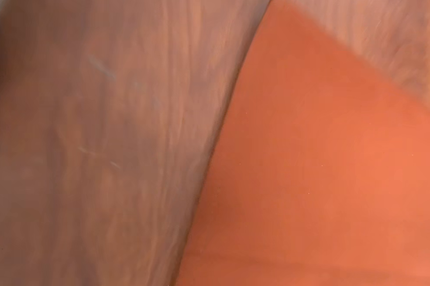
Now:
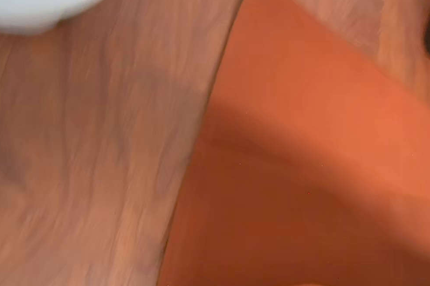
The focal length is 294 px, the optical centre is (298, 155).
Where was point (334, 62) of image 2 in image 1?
[377, 102]
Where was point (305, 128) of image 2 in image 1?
[350, 198]
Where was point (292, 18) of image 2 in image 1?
[321, 52]
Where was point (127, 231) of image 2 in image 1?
out of view
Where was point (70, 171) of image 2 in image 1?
out of view
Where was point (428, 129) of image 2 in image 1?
out of view
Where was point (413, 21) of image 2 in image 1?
out of view
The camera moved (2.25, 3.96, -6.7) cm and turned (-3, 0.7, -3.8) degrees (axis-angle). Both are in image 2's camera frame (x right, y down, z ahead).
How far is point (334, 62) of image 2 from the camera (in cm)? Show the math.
In image 1: (377, 102)
Lens distortion: small, but non-square pixels can throw off triangulation
Depth ≈ 27.3 cm
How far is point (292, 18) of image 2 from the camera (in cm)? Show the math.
In image 1: (321, 52)
Lens distortion: small, but non-square pixels can throw off triangulation
Depth ≈ 25.6 cm
